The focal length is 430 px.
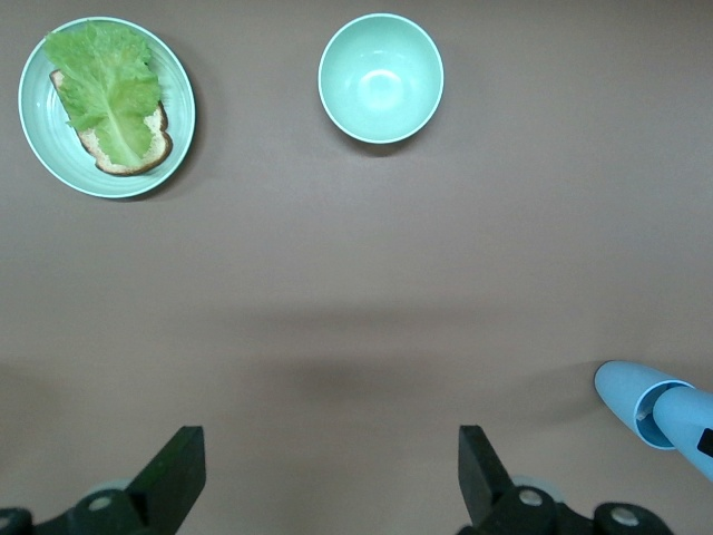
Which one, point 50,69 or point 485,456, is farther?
point 50,69

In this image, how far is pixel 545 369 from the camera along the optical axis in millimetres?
563

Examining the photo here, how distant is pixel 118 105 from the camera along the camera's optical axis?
48.4 cm

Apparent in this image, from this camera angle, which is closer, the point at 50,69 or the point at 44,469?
the point at 50,69

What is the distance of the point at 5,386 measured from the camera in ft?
1.84

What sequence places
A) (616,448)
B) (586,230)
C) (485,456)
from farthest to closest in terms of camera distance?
(616,448)
(586,230)
(485,456)

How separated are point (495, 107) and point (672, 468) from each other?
53.8 cm

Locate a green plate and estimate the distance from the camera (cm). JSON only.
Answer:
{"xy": [50, 149], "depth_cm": 50.7}

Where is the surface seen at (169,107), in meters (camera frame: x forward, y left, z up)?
(0.511, 0.227, 0.197)

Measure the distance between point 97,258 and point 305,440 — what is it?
1.167ft

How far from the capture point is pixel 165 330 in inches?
21.75

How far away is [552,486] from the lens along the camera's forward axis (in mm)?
582

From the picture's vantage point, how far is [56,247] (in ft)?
1.76

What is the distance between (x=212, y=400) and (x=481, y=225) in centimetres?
41.4

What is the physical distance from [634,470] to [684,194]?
0.37m

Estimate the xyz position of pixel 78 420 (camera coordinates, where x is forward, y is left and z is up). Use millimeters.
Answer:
(567, 373, -196)

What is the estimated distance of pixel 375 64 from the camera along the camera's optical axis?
1.658 feet

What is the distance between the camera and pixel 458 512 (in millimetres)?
587

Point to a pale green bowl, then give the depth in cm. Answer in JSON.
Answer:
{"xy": [382, 79], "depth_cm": 51.0}
